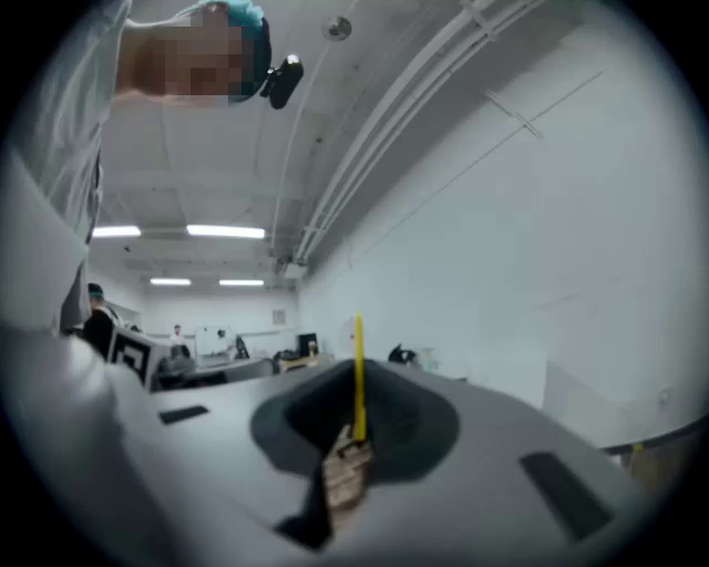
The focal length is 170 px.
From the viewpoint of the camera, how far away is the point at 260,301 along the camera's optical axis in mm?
5746

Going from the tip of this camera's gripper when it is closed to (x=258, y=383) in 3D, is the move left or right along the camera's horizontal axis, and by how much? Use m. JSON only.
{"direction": "left", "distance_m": 0.039}

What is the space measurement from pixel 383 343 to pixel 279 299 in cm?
549.7

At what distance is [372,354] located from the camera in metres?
2.065

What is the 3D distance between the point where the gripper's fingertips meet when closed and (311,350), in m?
3.480

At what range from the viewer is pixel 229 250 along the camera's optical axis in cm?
391.9

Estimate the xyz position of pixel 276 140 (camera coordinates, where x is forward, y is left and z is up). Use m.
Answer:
(1.896, 1.223, 2.047)

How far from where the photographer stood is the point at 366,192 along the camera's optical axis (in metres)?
2.304

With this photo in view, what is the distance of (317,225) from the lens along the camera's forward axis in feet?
8.989

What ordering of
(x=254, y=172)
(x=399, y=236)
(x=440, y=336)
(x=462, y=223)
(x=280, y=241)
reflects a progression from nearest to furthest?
(x=462, y=223)
(x=440, y=336)
(x=399, y=236)
(x=254, y=172)
(x=280, y=241)

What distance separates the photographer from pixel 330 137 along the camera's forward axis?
1.739 m

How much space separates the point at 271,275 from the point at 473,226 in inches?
216.29

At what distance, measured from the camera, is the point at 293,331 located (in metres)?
6.062

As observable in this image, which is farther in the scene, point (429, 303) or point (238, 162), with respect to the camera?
point (238, 162)

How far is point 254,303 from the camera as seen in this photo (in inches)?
220.08

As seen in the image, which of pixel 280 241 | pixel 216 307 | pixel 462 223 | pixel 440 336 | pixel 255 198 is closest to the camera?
pixel 462 223

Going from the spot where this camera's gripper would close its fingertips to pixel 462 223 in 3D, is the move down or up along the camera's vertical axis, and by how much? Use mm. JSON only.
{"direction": "up", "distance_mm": 471}

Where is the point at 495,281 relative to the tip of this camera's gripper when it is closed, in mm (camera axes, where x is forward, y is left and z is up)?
(809, -912, 25)

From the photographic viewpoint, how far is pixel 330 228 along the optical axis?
3487 mm

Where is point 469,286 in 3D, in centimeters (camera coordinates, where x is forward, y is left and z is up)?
(108.2, -80.6, -6.3)

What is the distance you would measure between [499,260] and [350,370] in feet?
4.047

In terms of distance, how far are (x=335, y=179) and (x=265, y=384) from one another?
201.0 cm

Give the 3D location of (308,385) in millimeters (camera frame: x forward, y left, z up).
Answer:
(66, 23, -49)

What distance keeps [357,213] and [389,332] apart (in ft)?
6.015

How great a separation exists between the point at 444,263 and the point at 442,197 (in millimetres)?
567

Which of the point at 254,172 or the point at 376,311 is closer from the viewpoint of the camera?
the point at 376,311

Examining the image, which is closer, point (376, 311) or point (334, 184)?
point (334, 184)
